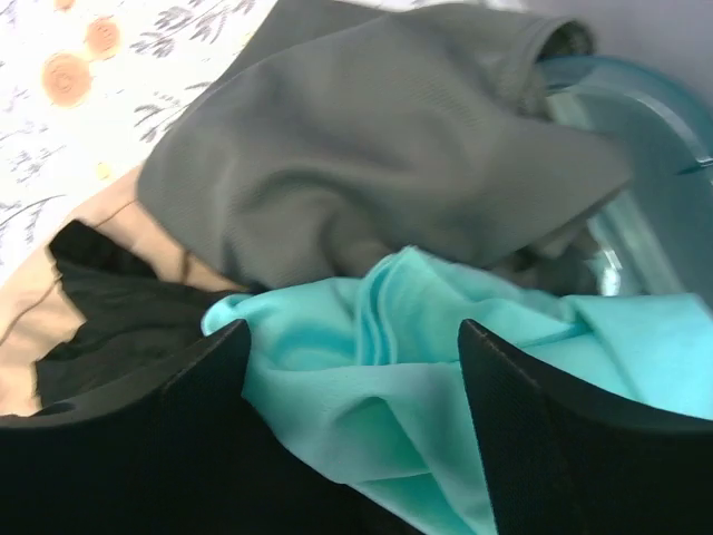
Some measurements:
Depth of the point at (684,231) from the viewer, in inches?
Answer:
8.3 in.
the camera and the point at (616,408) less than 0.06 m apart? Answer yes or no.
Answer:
No.
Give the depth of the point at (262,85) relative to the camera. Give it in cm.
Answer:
17.9 cm.
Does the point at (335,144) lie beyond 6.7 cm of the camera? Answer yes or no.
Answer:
Yes.
